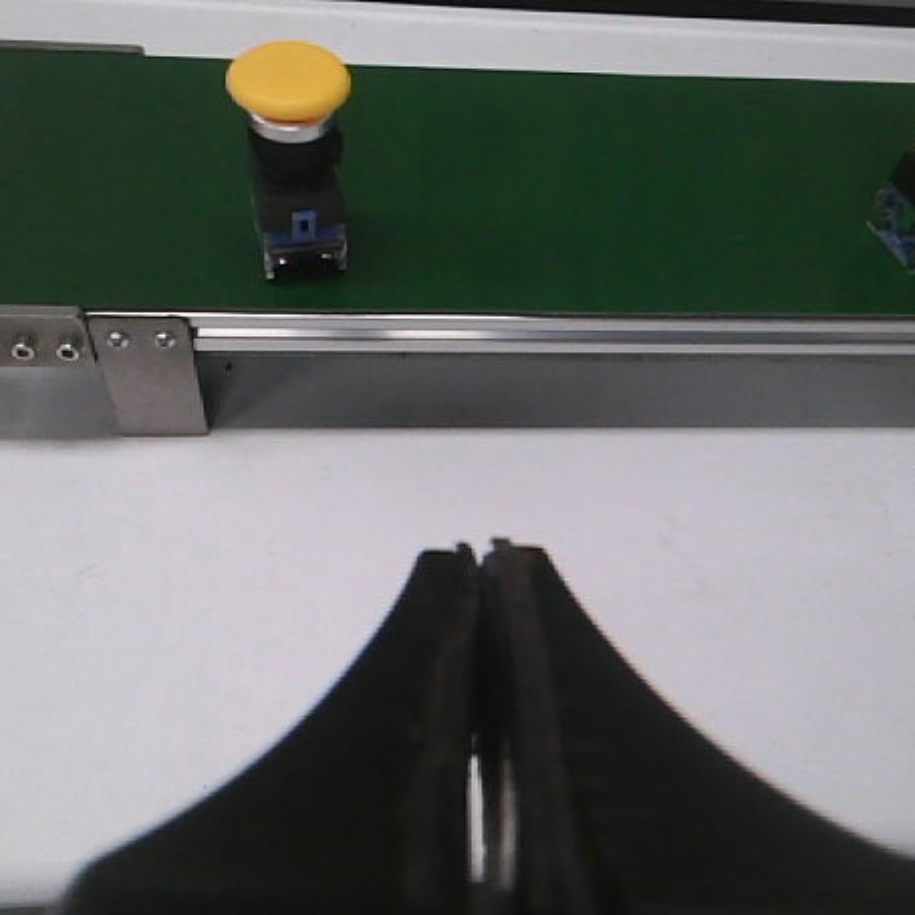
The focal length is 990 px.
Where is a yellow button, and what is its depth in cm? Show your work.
Location: (283, 79)
Edges: (226, 81), (349, 81)
Size in the image = 349 − 226 = 123 px
True size ≈ 3.9 cm
Distance from the camera = focal length × true size / size in the image = 990 × 3.9 / 123 = 31.4 cm
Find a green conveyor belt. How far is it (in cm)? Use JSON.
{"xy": [81, 180], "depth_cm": 38.0}
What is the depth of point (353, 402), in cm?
41.2
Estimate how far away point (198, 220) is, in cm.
37.2
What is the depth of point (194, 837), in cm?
6.1
